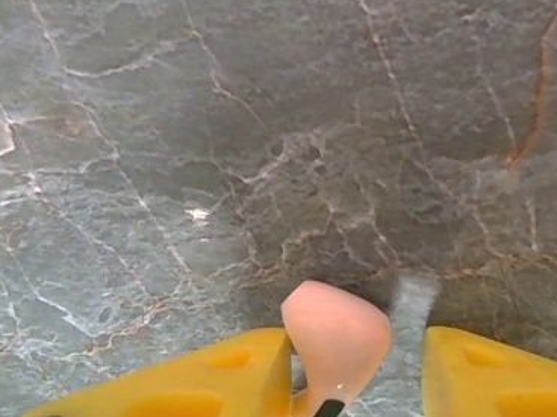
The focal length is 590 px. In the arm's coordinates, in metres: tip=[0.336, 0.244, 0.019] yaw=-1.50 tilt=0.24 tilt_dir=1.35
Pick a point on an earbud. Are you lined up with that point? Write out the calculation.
Earbud: at (338, 331)
Spot straight below the gripper: (358, 353)
Offset right in the picture: about -0.001 m
Offset up in the picture: about 0.008 m
Picture right, in the arm's axes = (cos(yaw), sin(yaw)) = (cos(-1.50), sin(-1.50)) = (0.071, -0.997)
Picture up, in the arm's axes = (-sin(yaw), cos(yaw)) = (0.997, 0.071)
Move = offset right * picture right + offset up * picture up = -0.001 * (0.071, -0.997) + 0.008 * (0.997, 0.071) = (0.008, 0.002) m
Target = tip + move = (0.336, 0.244) + (0.008, 0.002) = (0.344, 0.246) m
Distance to move = sqrt(0.008^2 + 0.002^2) = 0.008 m
Lined up (within 0.02 m)? 0.008 < 0.02, so yes
